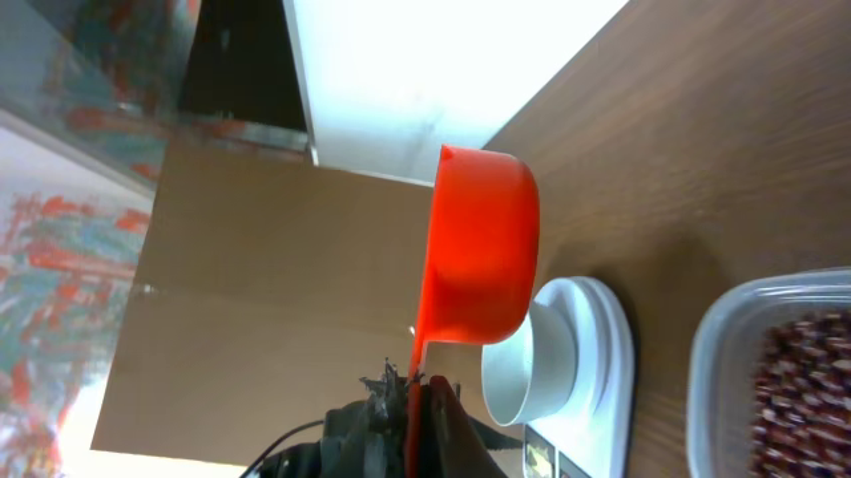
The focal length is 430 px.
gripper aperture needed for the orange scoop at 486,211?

29 millimetres

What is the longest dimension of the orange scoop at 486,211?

53 millimetres

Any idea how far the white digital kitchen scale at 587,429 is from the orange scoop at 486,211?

321 millimetres

